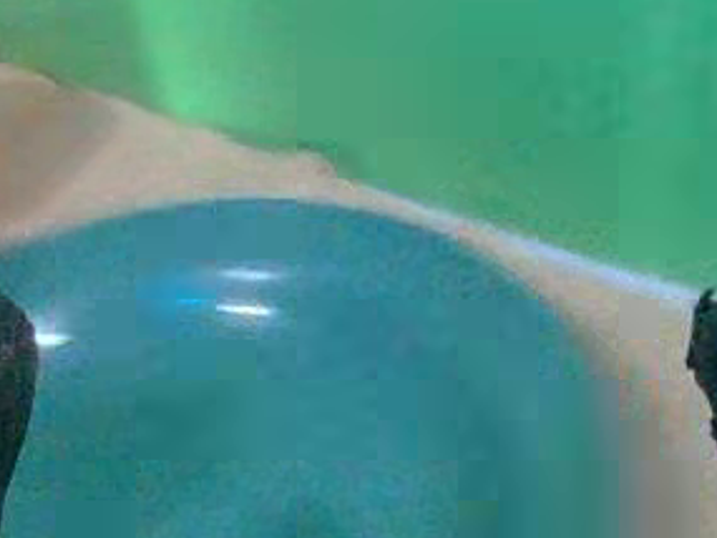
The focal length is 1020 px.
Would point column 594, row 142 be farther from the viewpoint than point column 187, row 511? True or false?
True.

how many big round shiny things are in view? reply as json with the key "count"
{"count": 1}

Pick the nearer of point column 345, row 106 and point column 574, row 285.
Point column 574, row 285.

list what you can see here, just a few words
shiny blue round dish, beige surface, green background, dark gripper tips

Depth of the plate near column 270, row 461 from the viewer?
Approximately 263 mm.

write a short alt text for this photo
a blurry close-up of a glossy blue round dish on a beige surface with green behind it.

